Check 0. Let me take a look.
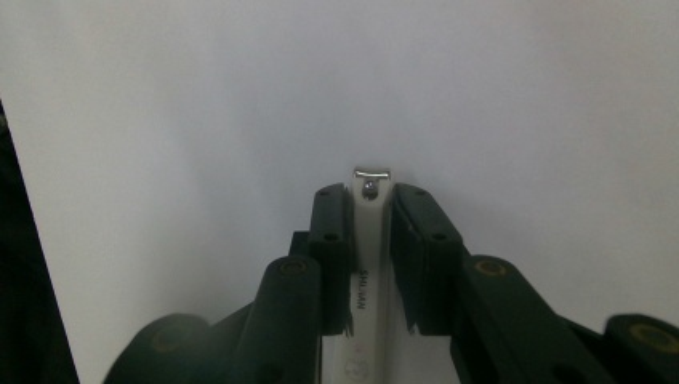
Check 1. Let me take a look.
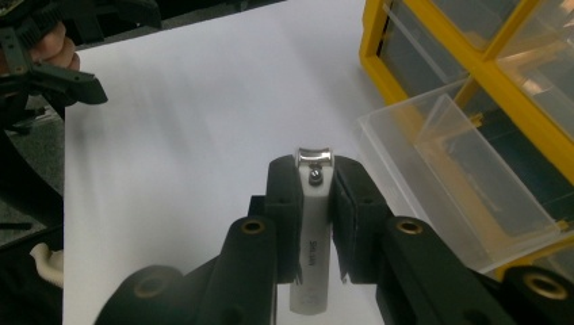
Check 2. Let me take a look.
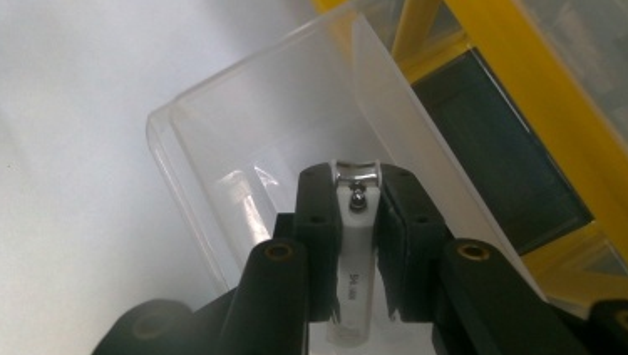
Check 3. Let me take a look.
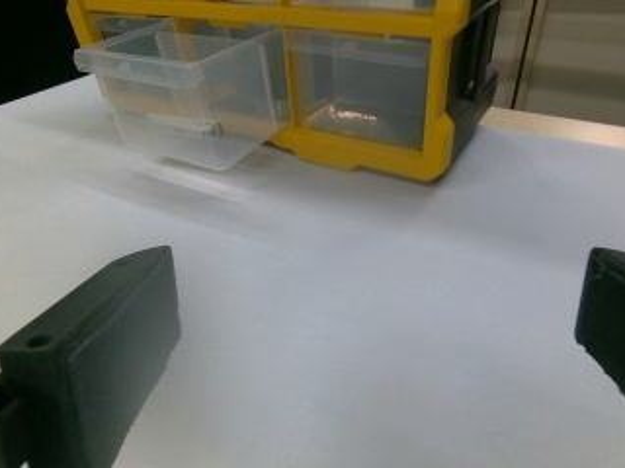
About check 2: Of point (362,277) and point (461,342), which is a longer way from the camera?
point (362,277)
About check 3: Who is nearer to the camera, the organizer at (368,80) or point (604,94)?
organizer at (368,80)
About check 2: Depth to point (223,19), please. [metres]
0.227
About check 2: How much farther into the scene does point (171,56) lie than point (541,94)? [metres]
0.138
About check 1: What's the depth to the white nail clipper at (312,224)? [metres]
0.090
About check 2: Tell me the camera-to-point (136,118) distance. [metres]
0.221
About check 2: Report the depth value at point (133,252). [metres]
0.208
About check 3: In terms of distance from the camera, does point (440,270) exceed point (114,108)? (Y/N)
N.
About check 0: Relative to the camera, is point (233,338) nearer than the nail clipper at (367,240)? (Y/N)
Y.
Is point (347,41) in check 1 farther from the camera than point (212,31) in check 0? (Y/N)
Y.
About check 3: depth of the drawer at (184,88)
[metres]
0.283
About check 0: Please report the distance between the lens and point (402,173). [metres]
0.112
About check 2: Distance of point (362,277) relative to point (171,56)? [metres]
0.197
